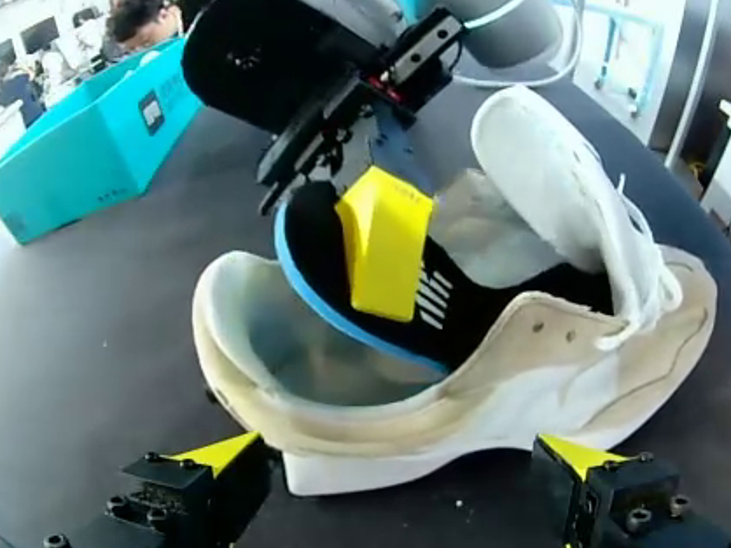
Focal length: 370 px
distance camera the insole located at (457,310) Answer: 12.5 cm
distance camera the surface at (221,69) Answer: 13.9 cm
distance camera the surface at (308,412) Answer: 11.6 cm
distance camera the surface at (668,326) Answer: 13.2 cm
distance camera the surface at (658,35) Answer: 137.4 cm
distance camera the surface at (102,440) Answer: 19.8 cm
